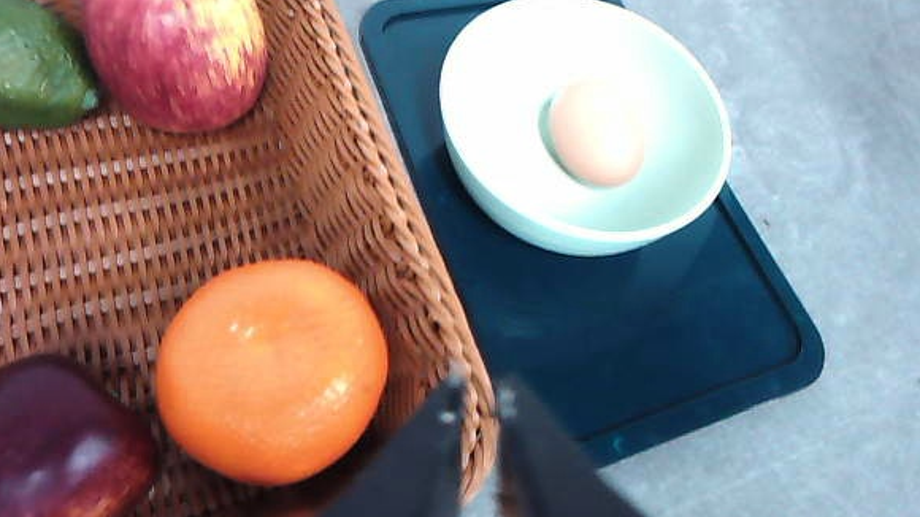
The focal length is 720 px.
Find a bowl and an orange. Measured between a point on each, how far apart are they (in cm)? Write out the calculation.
Bowl: at (535, 43), depth ≈ 37.4 cm
Orange: at (273, 359), depth ≈ 23.2 cm
Gap in the image plane ≈ 16.6 cm
Depth gap = 37.4 - 23.2 = 14.2 cm
Total distance = √(gap in the image plane² + depth gap²) = √(16.6² + 14.2²) = 21.8 cm
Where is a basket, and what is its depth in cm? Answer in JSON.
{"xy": [94, 221], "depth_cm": 30.3}
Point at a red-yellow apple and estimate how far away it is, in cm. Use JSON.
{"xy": [175, 35], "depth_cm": 27.8}
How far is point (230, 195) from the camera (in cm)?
32.2
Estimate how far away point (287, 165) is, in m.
0.333
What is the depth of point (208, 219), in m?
0.315
